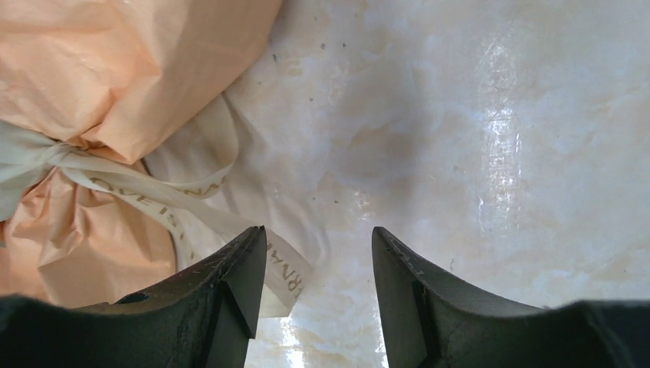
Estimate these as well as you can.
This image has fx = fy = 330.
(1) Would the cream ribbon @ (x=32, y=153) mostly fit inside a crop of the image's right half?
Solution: no
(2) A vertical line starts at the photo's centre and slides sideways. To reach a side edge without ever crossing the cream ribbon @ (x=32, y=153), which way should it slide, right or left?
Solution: right
